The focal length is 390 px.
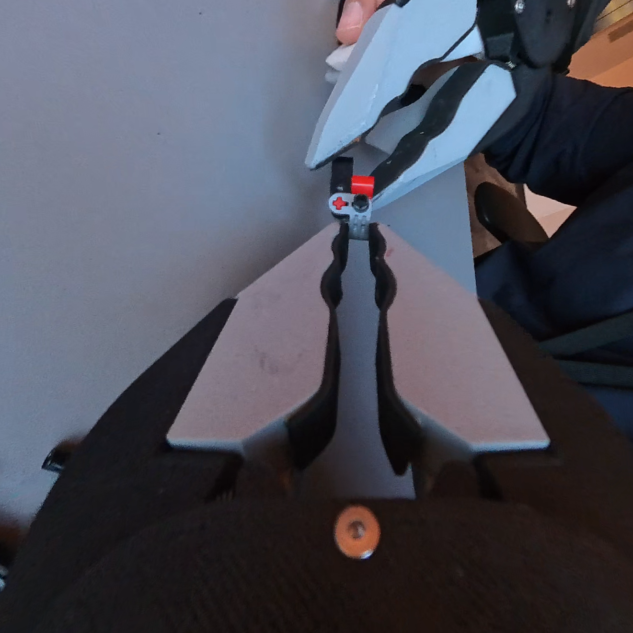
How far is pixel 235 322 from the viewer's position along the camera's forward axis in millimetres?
92

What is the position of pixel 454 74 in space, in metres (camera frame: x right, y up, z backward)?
(0.064, 0.109, -0.154)

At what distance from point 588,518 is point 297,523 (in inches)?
1.61

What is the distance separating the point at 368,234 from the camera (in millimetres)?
137

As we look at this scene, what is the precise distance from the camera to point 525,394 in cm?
7.0

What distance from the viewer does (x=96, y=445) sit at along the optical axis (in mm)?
72

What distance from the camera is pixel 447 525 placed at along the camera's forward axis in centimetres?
5.3

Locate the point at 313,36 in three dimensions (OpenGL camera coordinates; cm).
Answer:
(0.0, 17.3, -21.6)

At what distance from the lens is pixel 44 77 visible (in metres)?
0.119

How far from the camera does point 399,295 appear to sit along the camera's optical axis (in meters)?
0.094

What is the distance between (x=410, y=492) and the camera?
19.1cm

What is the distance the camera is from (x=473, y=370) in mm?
76

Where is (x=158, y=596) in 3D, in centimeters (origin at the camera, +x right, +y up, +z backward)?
(-1.7, -3.1, -5.2)
